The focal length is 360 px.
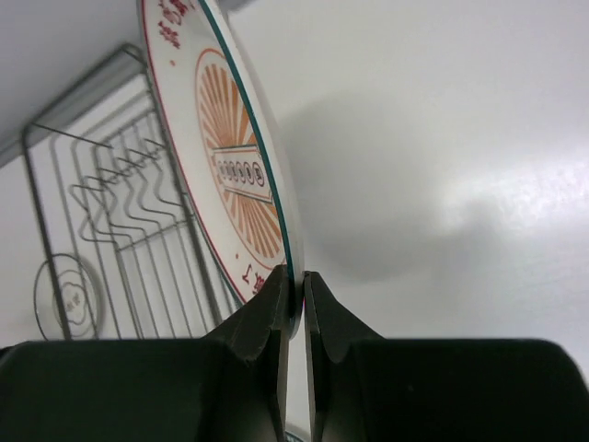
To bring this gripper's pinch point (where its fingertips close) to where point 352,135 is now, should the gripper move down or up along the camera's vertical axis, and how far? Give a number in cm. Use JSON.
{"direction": "up", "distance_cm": 12.2}

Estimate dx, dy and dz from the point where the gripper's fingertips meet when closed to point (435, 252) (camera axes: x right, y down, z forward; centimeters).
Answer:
(14.0, 0.6, 22.0)

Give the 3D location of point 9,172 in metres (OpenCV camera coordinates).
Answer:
(-0.573, -0.104, 0.703)

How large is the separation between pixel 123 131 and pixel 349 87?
14.40 inches

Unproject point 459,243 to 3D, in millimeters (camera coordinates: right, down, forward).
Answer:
(158, 18, 360)

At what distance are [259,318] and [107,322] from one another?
0.600 meters

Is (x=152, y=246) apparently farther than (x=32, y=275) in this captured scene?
No

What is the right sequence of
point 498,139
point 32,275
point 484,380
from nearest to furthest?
point 484,380
point 498,139
point 32,275

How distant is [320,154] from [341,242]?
0.105 m

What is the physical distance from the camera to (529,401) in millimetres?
31

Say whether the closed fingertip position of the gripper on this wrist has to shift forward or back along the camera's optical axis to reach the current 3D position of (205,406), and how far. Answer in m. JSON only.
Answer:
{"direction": "back", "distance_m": 0.110}

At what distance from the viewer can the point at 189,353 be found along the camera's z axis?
37mm

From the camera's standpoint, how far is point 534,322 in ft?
1.096

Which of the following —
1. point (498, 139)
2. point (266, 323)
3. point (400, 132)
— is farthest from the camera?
point (400, 132)

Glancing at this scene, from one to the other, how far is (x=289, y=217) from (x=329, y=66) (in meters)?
0.342

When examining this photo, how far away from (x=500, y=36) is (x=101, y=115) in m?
0.569

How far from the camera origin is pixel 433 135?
0.369m

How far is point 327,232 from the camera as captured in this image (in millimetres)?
420

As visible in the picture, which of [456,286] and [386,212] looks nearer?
[456,286]

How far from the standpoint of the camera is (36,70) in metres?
0.564

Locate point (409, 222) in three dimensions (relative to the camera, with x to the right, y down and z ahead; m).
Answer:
(0.114, -0.003, 0.380)

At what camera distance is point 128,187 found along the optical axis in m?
0.558

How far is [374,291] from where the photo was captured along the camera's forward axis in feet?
1.304

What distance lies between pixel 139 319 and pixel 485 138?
529mm

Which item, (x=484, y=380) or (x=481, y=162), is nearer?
(x=484, y=380)

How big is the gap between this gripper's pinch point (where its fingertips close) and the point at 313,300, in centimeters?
4.1

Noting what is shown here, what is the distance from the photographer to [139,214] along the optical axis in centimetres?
55.0
